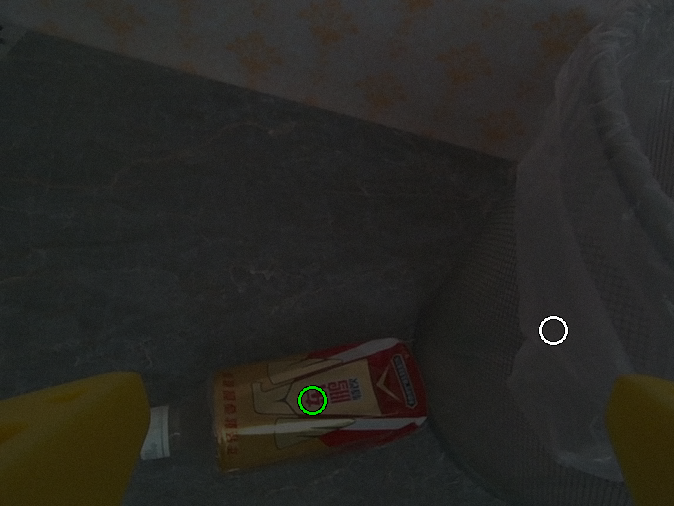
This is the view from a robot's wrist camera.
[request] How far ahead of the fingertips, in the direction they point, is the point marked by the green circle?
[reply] The point marked by the green circle: 14.6cm.
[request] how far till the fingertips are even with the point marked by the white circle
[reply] 8.0cm from the fingertips.
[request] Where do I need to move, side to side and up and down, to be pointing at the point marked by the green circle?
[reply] Move the gripper 4.1cm to the left and 15.7cm down.
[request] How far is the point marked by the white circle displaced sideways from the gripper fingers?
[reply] Looks like 7.1cm to the right.
